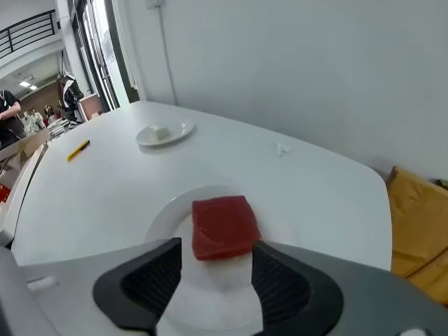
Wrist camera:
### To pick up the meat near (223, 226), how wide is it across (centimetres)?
6.0 cm

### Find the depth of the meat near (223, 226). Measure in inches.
5.3 in

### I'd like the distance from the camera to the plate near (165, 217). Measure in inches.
6.8 in

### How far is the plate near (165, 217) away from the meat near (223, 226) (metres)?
0.078 m

